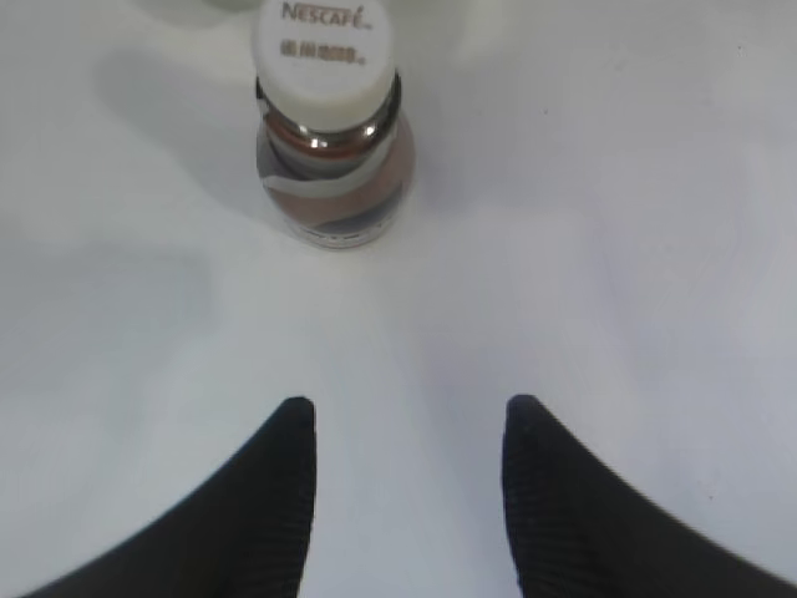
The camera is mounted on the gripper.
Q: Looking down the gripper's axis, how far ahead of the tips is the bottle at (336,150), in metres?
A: about 0.062m
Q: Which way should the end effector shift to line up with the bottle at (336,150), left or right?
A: left
